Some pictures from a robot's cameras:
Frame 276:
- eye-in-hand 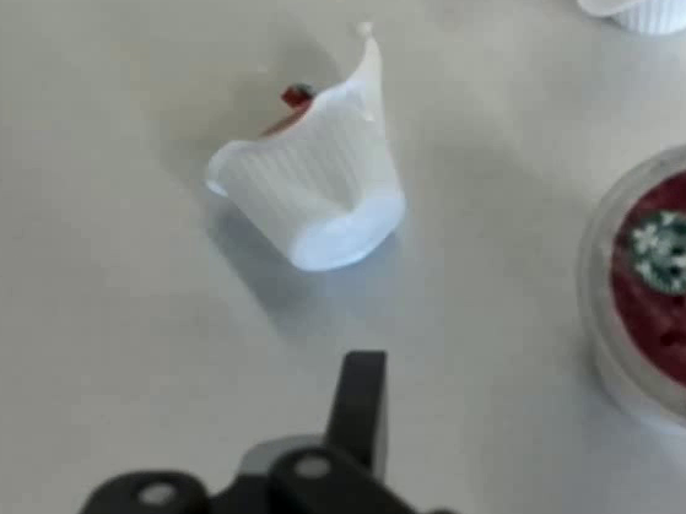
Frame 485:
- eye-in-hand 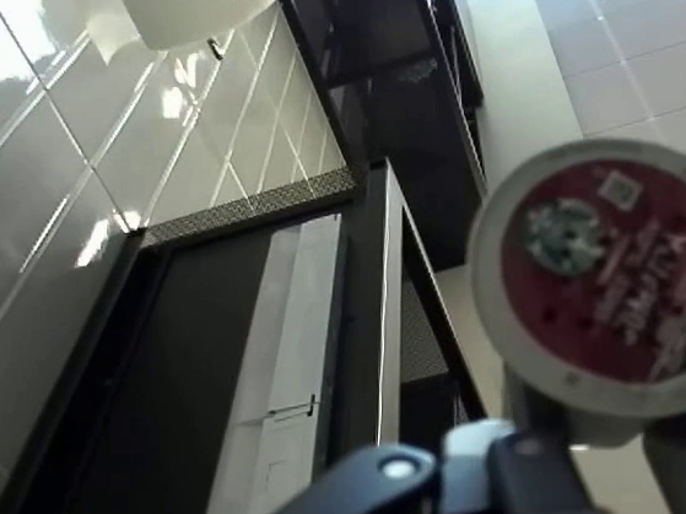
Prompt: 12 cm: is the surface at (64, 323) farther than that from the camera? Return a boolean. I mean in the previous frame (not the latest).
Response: true

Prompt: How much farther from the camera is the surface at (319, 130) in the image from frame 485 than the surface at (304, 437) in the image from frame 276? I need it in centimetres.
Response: 190.7 cm

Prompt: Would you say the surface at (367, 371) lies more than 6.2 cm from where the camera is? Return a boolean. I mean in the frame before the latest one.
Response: true

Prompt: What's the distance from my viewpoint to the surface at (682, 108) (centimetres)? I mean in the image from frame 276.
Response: 20.1 cm

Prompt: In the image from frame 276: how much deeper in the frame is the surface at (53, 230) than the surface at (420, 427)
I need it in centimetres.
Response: 3.1 cm

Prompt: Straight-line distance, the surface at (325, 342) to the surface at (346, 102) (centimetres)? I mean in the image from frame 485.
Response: 148.6 cm

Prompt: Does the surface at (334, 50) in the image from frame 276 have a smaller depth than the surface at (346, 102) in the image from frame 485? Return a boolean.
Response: true

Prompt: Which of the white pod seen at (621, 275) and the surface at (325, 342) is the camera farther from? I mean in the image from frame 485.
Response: the surface at (325, 342)

